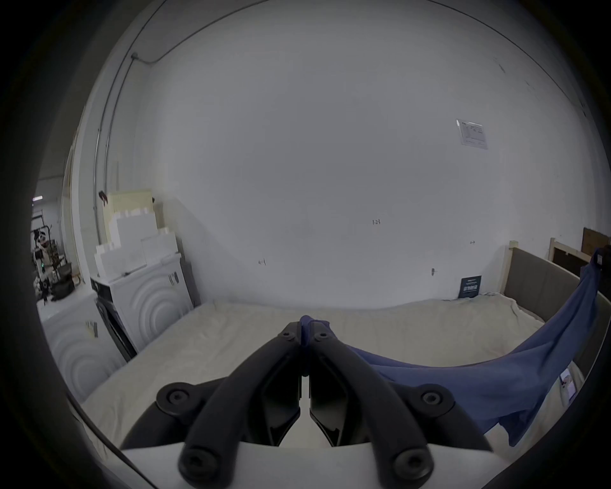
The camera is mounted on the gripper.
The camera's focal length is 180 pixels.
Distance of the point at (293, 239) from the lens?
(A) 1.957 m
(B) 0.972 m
B
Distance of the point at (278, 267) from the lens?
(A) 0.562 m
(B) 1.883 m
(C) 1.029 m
C
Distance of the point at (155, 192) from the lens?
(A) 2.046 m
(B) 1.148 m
B
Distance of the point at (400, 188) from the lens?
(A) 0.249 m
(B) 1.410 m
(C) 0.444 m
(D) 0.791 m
D
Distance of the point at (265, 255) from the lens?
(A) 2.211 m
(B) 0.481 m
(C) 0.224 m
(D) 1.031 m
D
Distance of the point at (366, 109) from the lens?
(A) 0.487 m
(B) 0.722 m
B
